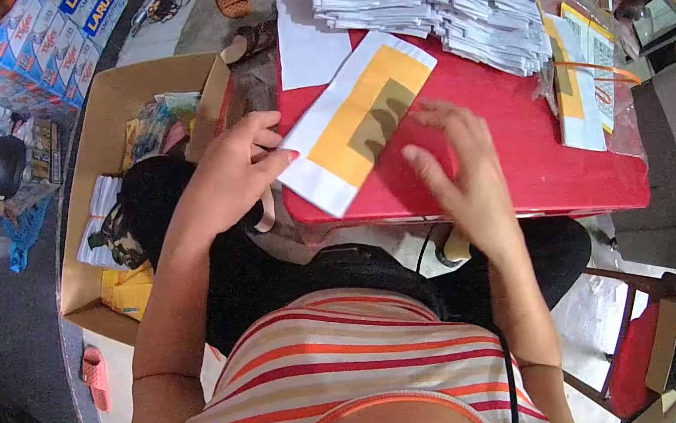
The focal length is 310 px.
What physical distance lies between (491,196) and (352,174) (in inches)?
5.61

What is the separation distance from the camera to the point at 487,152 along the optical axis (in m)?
0.239

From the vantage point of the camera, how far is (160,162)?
0.821 m

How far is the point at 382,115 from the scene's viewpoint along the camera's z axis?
0.336m

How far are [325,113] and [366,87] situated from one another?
0.060 meters

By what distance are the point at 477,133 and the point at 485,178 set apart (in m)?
0.044

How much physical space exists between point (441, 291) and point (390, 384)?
1.050 feet

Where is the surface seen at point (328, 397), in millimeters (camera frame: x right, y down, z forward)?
(-6, 113, 163)

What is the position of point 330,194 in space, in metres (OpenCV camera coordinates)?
(-0.008, -0.017, 0.313)

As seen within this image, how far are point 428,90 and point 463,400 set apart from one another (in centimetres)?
32.8

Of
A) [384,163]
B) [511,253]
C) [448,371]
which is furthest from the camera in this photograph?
[384,163]

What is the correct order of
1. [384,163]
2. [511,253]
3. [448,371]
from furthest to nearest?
[384,163]
[511,253]
[448,371]

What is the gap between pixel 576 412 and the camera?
73.7 cm

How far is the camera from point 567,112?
1.092 ft

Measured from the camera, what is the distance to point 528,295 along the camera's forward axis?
252 millimetres

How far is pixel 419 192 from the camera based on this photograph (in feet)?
1.085

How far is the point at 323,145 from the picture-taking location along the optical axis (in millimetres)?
316

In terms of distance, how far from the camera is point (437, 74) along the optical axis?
34.4 cm

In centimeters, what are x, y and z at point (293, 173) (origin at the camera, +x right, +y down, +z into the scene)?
(-4.4, -3.8, 30.3)

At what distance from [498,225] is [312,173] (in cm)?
18.2

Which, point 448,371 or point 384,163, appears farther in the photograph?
point 384,163

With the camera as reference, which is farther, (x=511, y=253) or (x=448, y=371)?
(x=511, y=253)

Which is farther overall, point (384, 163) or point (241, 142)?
point (384, 163)
